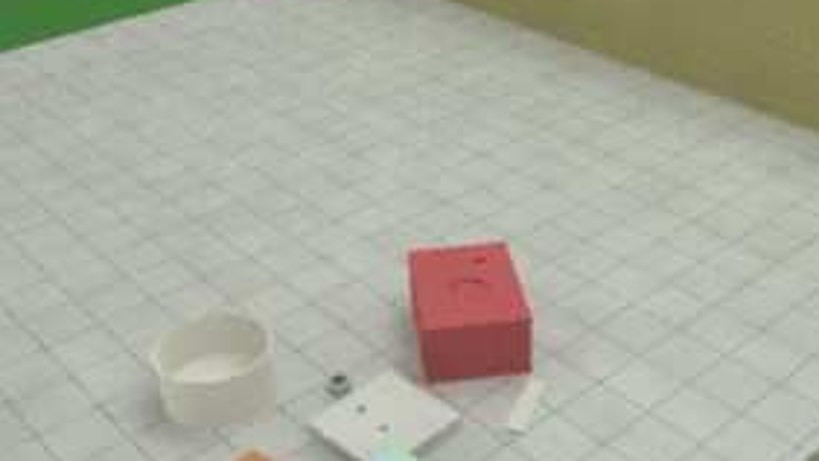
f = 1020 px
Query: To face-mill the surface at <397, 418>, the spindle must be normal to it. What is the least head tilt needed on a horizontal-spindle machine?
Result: approximately 89°
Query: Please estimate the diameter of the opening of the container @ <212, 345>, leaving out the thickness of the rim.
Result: approximately 3 in
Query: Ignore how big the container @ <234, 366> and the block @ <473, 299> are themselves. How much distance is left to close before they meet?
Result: approximately 5 in
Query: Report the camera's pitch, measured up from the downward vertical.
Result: approximately 59°
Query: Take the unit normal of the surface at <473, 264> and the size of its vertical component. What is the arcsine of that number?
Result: approximately 90°
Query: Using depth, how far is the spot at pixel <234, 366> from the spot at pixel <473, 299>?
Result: approximately 8 in
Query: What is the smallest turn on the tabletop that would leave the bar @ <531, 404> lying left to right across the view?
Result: approximately 67°
